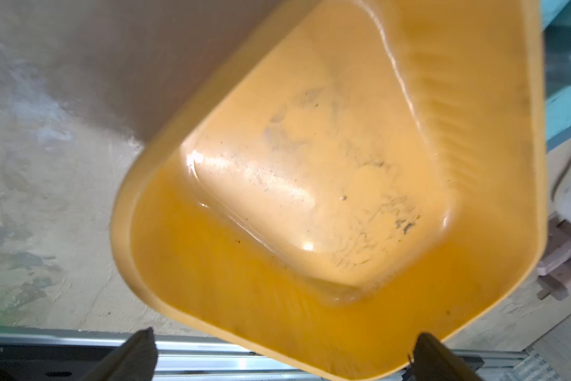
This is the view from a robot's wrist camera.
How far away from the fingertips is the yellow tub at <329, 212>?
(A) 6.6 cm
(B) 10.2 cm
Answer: B
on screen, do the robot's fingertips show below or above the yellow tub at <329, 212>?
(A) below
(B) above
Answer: A
